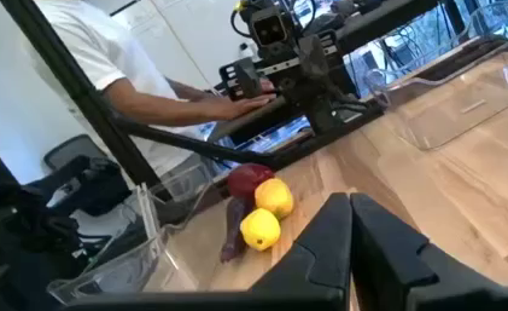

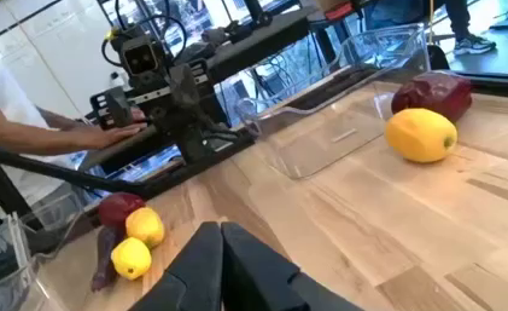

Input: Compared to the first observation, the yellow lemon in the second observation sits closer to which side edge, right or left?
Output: left
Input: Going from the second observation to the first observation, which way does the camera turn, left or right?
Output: left
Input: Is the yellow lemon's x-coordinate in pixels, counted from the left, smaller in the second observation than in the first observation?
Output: yes
